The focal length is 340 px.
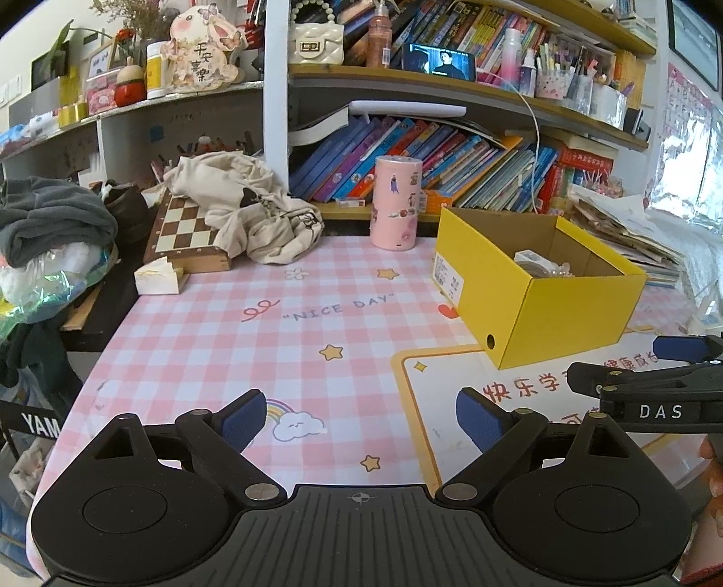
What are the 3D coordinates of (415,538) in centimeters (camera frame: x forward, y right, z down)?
(4.8, 0.9, 3.9)

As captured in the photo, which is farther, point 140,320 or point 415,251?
point 415,251

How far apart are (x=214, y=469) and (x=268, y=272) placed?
470 mm

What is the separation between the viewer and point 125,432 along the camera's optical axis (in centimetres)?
7.3

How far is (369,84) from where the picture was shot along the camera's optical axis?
0.585m

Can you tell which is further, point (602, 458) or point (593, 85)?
point (593, 85)

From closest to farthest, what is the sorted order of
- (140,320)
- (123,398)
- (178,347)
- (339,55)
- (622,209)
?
(123,398) < (178,347) < (140,320) < (339,55) < (622,209)

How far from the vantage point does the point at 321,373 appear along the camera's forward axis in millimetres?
340

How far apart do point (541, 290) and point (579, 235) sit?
10.37 inches

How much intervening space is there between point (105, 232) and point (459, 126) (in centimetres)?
70.2

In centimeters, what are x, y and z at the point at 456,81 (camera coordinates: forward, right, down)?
(51.3, 17.6, -43.6)

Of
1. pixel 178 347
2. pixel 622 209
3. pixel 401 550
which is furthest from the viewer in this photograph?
pixel 622 209

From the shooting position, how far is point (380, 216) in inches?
22.52

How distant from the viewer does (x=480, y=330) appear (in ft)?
1.263

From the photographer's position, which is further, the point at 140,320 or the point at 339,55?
the point at 339,55

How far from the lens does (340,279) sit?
0.501 metres

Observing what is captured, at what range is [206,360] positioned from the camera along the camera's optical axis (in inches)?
13.50

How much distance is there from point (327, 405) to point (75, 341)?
38.5cm

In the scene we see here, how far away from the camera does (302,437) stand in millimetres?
274

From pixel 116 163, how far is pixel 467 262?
0.771 metres

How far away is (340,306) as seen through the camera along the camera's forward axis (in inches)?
17.39

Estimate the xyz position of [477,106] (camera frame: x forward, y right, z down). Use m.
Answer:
(0.681, 0.281, -0.502)
